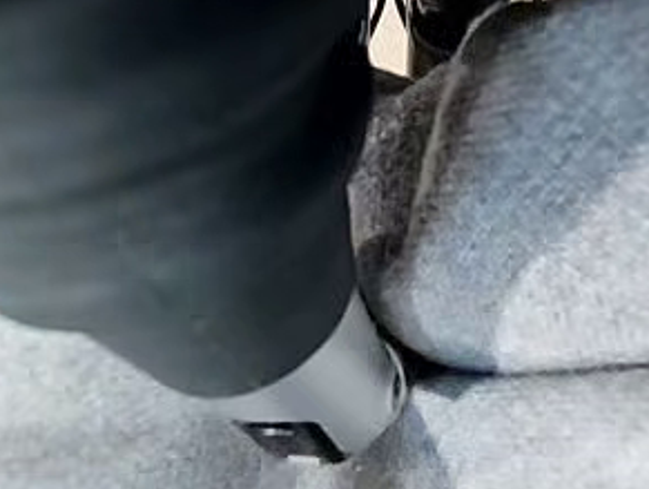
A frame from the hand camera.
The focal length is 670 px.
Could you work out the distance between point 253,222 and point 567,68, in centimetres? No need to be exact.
Around 4 centimetres, point to point.
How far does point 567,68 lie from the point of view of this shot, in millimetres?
About 74 millimetres from the camera.
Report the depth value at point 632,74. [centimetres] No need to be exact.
I'd estimate 7 centimetres.
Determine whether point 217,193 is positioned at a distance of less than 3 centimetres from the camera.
no
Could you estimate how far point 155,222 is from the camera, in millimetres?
It's about 62 millimetres away.
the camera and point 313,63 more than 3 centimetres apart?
yes
